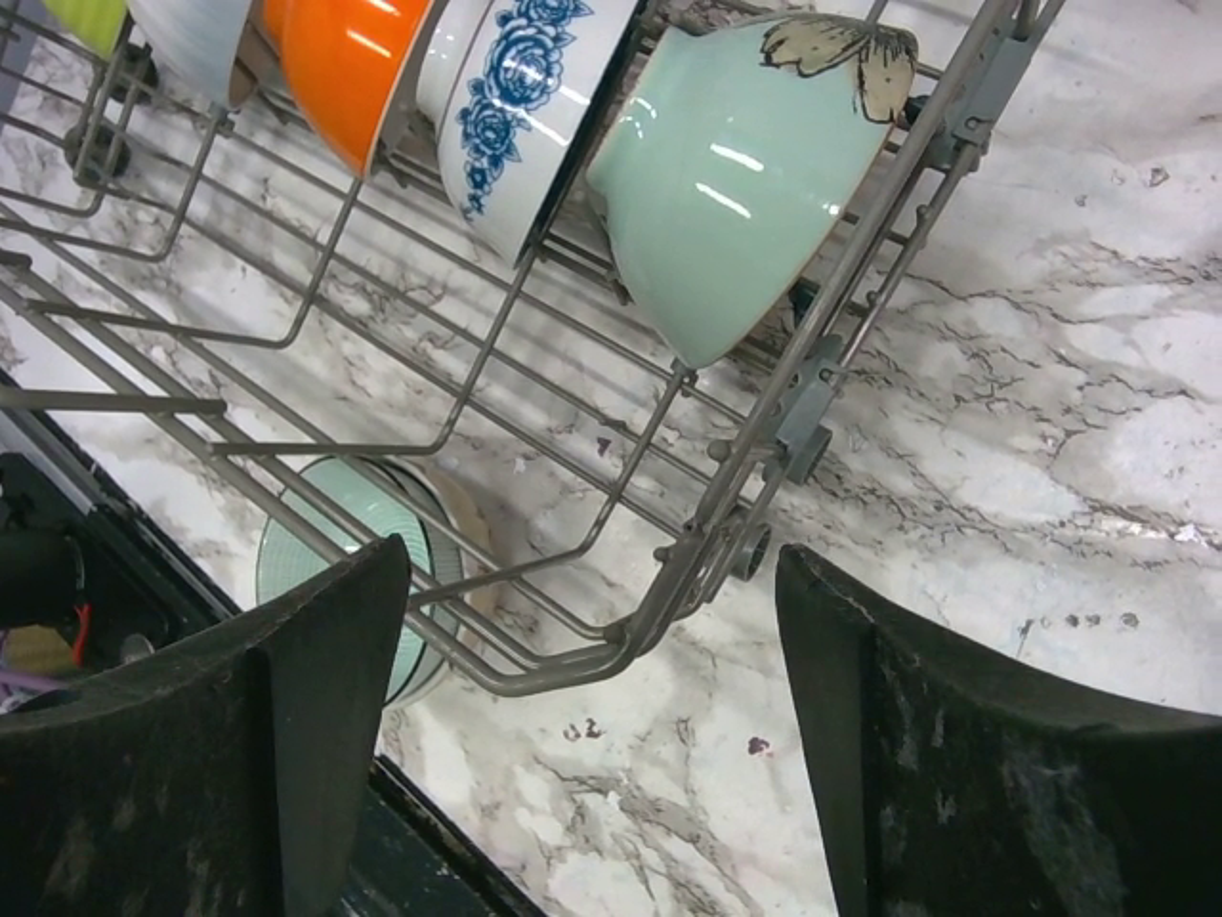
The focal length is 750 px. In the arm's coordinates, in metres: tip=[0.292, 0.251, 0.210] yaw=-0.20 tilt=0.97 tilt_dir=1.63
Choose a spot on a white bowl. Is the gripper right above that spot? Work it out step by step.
White bowl: at (531, 71)
Going straight down, the gripper lands at: (654, 550)
Gap right in the picture ≈ -0.041 m
Gap up in the picture ≈ 0.143 m
Picture right, in the arm's axes = (cos(yaw), sin(yaw)) = (cos(-0.20), sin(-0.20)) = (0.980, -0.199)
Picture up, in the arm's axes = (-sin(yaw), cos(yaw)) = (0.199, 0.980)
Move = gap right × picture right + gap up × picture up = -0.041 × (0.980, -0.199) + 0.143 × (0.199, 0.980) = (-0.012, 0.148) m
Target = tip + move = (0.292, 0.251) + (-0.012, 0.148) = (0.280, 0.399) m
Length of the move = √((-0.012)² + 0.148²) = 0.148 m
Lined up (within 0.02 m)? 0.148 ≥ 0.02, so no
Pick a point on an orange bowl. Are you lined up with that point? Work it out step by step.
Orange bowl: at (346, 48)
Going straight down, the gripper lands at: (654, 550)
Gap right in the picture ≈ -0.121 m
Gap up in the picture ≈ 0.176 m
Picture right, in the arm's axes = (cos(yaw), sin(yaw)) = (cos(-0.20), sin(-0.20)) = (0.980, -0.199)
Picture up, in the arm's axes = (-sin(yaw), cos(yaw)) = (0.199, 0.980)
Move = gap right × picture right + gap up × picture up = -0.121 × (0.980, -0.199) + 0.176 × (0.199, 0.980) = (-0.084, 0.197) m
Target = tip + move = (0.292, 0.251) + (-0.084, 0.197) = (0.208, 0.448) m
Length of the move = √((-0.084)² + 0.197²) = 0.214 m
Lined up (within 0.02 m)? 0.214 ≥ 0.02, so no
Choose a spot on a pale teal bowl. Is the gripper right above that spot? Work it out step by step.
Pale teal bowl: at (739, 148)
Going straight down, the gripper lands at: (654, 550)
Gap right in the picture ≈ 0.021 m
Gap up in the picture ≈ 0.105 m
Picture right, in the arm's axes = (cos(yaw), sin(yaw)) = (cos(-0.20), sin(-0.20)) = (0.980, -0.199)
Picture up, in the arm's axes = (-sin(yaw), cos(yaw)) = (0.199, 0.980)
Move = gap right × picture right + gap up × picture up = 0.021 × (0.980, -0.199) + 0.105 × (0.199, 0.980) = (0.041, 0.099) m
Target = tip + move = (0.292, 0.251) + (0.041, 0.099) = (0.333, 0.350) m
Length of the move = √(0.041² + 0.099²) = 0.107 m
Lined up (within 0.02 m)? 0.107 ≥ 0.02, so no
